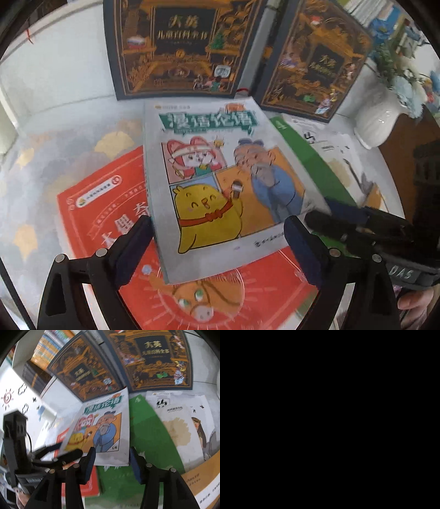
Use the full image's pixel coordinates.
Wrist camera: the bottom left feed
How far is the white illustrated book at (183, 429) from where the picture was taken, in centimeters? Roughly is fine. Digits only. 10
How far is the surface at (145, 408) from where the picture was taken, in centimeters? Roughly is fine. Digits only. 16
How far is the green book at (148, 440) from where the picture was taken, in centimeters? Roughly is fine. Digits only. 12
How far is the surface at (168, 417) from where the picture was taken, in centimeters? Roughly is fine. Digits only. 12
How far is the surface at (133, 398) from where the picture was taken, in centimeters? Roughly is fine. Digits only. 19
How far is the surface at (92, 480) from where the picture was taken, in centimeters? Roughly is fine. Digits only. 12
